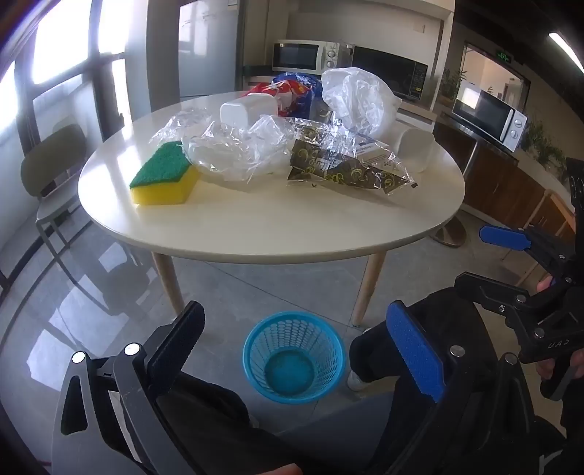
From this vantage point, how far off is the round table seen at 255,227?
approx. 157 mm
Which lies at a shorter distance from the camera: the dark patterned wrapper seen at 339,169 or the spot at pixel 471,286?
the spot at pixel 471,286
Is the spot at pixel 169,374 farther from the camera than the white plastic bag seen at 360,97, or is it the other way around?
the white plastic bag seen at 360,97
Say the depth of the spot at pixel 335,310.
approx. 888 mm
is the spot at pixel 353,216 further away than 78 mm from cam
yes
